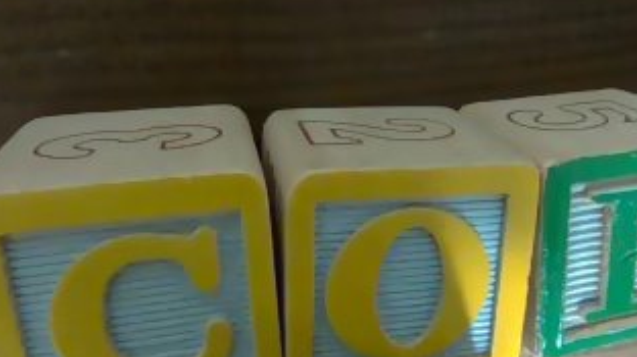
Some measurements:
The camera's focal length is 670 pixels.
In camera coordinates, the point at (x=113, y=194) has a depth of 66 millimeters.
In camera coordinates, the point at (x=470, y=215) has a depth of 71 millimeters.
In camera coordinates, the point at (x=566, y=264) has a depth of 77 millimeters.
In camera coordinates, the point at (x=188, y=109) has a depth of 91 millimeters.
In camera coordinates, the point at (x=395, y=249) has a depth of 71 millimeters.
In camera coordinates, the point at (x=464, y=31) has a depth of 97 millimeters.
